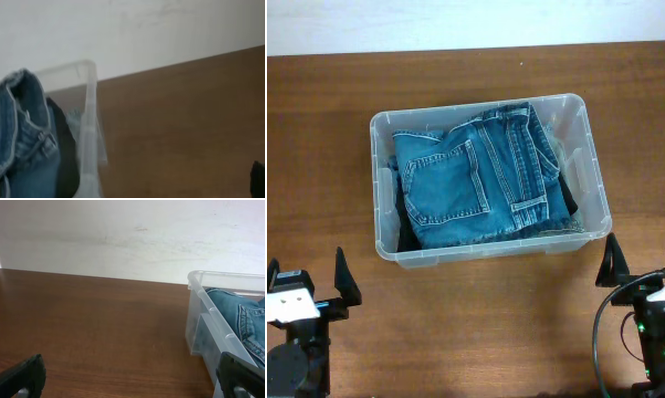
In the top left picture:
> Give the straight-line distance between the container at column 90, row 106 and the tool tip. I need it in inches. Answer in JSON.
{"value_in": 6.4}
